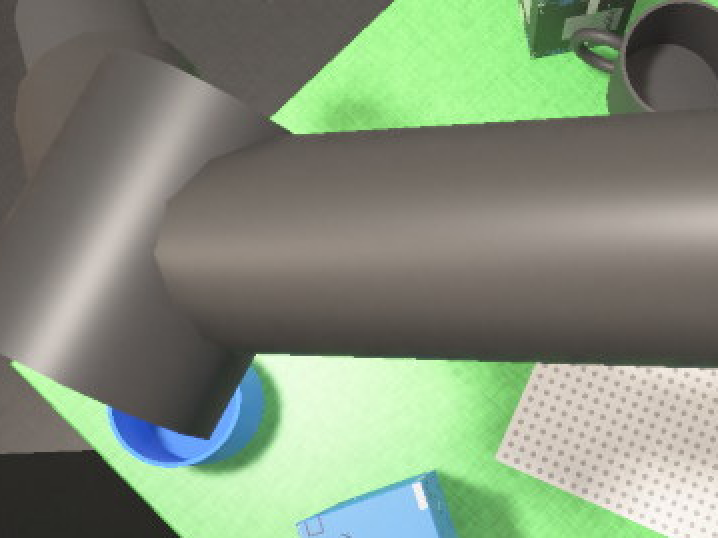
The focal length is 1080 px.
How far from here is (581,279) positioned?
0.225 m

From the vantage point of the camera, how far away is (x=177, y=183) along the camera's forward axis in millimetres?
283

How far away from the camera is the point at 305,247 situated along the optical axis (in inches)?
10.20

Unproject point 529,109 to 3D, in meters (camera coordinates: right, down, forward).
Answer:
(0.130, -0.123, 0.821)

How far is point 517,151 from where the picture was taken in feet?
0.783

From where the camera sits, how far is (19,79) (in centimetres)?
154.2

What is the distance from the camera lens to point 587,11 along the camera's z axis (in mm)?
744

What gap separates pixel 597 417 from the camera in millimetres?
780

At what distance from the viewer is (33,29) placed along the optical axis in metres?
0.377

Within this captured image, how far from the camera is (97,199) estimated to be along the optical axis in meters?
0.285
